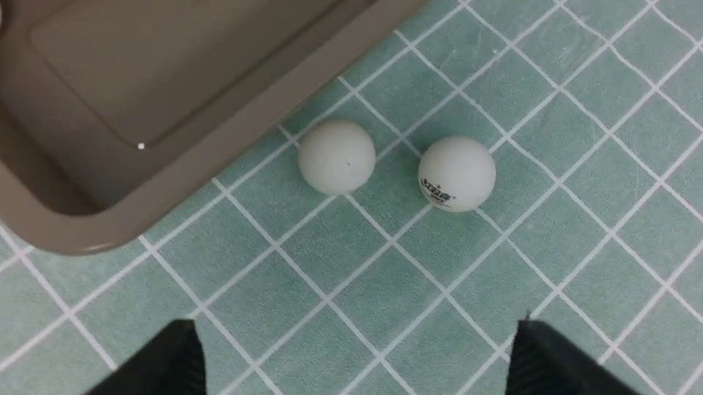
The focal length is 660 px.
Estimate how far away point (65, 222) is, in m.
0.243
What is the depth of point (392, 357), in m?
0.326
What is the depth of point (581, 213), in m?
0.369
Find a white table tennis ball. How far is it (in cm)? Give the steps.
Pixel: (335, 151)
Endpoints: (298, 157), (375, 157)
Apparent size = 375 - 298 = 77 px
True size ≈ 3.8 cm
Depth = focal length · true size / apparent size = 660 · 3.8 / 77 = 32.6 cm
